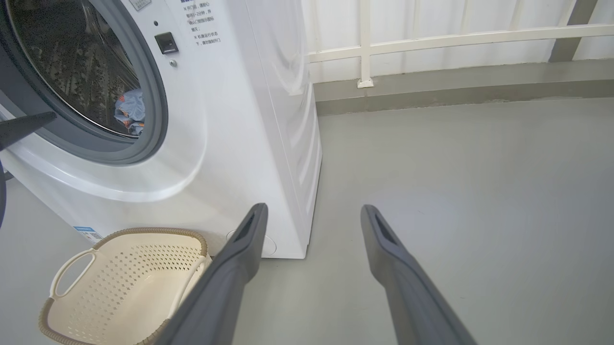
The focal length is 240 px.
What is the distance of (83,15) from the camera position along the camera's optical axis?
1.574 ft

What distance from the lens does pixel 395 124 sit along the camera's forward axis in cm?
86.8

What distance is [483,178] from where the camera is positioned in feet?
2.01

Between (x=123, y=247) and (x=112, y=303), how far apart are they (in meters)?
0.12

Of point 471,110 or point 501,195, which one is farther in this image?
point 471,110

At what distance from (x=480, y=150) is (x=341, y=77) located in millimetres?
618

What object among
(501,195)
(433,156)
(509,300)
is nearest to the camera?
(509,300)

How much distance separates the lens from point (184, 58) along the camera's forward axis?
0.28 m

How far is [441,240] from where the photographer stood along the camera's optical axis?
0.50 metres

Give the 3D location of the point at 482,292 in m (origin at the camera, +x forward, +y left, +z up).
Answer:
(0.411, -0.313, -0.216)

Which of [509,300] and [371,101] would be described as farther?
[371,101]

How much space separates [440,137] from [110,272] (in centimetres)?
97.7

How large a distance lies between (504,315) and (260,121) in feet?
1.64

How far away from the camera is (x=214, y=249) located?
0.52 meters

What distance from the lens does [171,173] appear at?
405 millimetres

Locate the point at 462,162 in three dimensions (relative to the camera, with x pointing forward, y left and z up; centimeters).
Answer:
(67.6, -44.8, 2.7)

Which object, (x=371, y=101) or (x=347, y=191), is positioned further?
(x=371, y=101)

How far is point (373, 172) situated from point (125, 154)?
1.967 ft

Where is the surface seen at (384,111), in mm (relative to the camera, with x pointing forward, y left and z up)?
(950, -313, 244)

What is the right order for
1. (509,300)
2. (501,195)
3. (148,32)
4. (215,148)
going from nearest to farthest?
(148,32) → (215,148) → (509,300) → (501,195)

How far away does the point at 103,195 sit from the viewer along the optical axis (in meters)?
0.45

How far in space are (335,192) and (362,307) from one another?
0.30 metres

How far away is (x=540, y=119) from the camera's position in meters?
0.76
